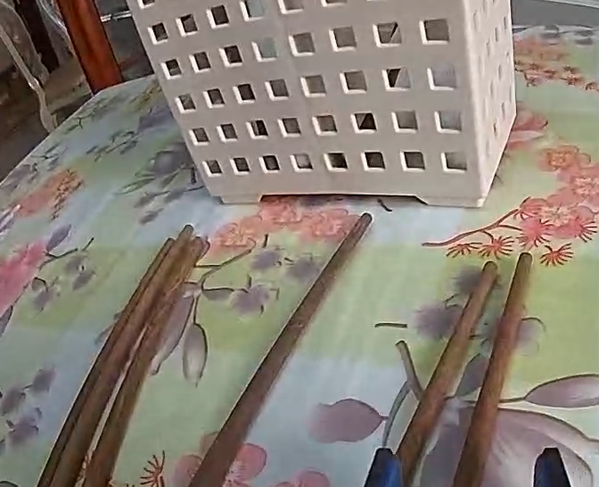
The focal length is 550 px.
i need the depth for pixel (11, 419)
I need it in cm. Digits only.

21.8

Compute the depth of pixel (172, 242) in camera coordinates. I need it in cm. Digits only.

26.2

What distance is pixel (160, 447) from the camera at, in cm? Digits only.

17.6

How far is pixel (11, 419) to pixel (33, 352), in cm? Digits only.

3.8

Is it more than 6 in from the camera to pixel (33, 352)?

Yes.

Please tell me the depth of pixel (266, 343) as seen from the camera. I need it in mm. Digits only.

196

